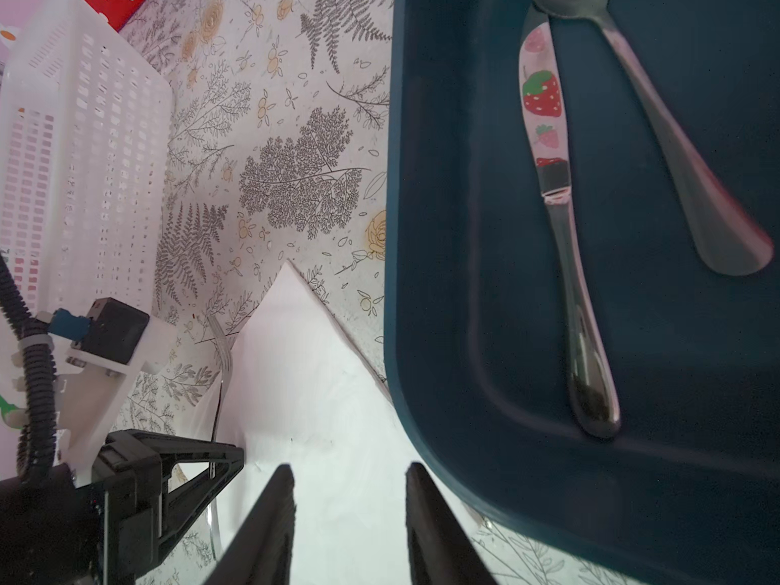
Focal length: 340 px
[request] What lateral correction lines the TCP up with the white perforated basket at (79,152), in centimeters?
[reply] left: 22.5 centimeters
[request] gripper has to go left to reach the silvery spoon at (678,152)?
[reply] nope
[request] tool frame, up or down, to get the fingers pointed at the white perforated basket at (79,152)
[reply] up
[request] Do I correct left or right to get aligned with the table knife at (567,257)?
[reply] right
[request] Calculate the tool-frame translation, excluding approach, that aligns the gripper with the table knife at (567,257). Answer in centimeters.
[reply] right: 9.7 centimeters and up: 3.3 centimeters
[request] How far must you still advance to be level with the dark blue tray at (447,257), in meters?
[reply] 0.089 meters
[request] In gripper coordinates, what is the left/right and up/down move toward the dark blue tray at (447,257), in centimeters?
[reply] right: 4.8 centimeters and up: 2.8 centimeters
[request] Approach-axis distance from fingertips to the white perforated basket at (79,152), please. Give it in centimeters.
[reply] 24.5 centimeters
